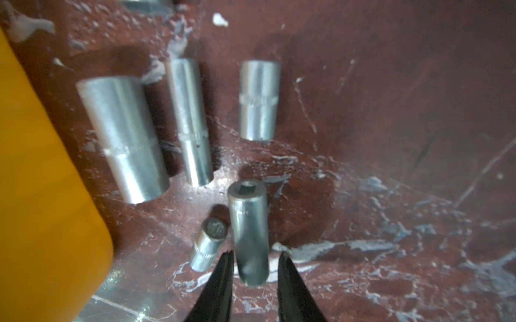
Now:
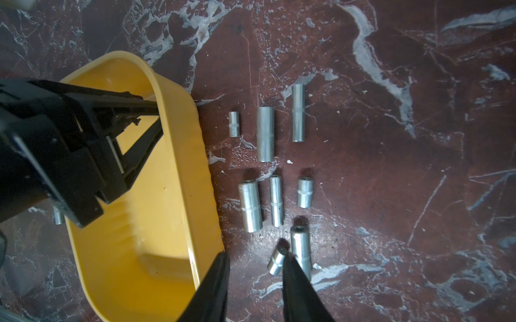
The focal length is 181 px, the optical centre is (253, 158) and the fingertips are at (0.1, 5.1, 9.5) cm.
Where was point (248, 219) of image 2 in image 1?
[125, 174]
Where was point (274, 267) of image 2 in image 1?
[198, 260]
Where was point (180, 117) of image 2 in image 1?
out of view
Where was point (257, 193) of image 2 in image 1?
[141, 111]
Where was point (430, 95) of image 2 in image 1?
out of view
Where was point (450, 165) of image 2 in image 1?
out of view
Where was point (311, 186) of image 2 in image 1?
[273, 83]
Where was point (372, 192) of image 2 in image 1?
[417, 98]
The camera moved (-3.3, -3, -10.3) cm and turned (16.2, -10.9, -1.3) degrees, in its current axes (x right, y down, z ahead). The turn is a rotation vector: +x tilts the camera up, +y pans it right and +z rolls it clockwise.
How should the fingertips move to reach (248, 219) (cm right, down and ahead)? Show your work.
In image 1: (125, 174)
Lens distortion: small
Corrected for the turn = (125, 174) rotated by (-16.2, 10.9, 1.3) degrees = (164, 221)
Disparity in x = 164 - 248 = -84 px
Pixels from centre = 164 - 253 = -89 px
Depth = (focal length · move right - pixels from centre · move ahead) / disparity = (181 · (-3.3) - (-89) · (-10.3)) / (-84) = (-597.3 - 916.7) / (-84) = -1514 / (-84) = 18.0 cm
Right of the camera ≈ -0.6 cm
Down from the camera ≈ 5.6 cm
From the fingertips = (right, down, depth) - fingertips = (-0.6, 5.6, 18.0) - (0.1, 5.1, 9.5) = (-0.7, 0.5, 8.5) cm
Between the fingers? no
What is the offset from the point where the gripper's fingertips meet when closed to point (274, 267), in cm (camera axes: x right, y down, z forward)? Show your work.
In image 1: (198, 260)
Lens distortion: small
Corrected for the turn = (198, 260) rotated by (-16.2, 10.9, 1.3) degrees = (222, 334)
Disparity in y = 334 - 267 = 67 px
Pixels from centre = 334 - 158 = 176 px
Depth = (focal length · move down - pixels from centre · move ahead) / disparity = (181 · (-3) - 176 · (-10.3)) / 67 = (-543 - (-1812.8)) / 67 = 1269.8 / 67 = 19.0 cm
Right of the camera ≈ 2.1 cm
Down from the camera ≈ 10.7 cm
From the fingertips = (right, down, depth) - fingertips = (2.1, 10.7, 19.0) - (0.1, 5.1, 9.5) = (2.0, 5.6, 9.5) cm
Between the fingers? no
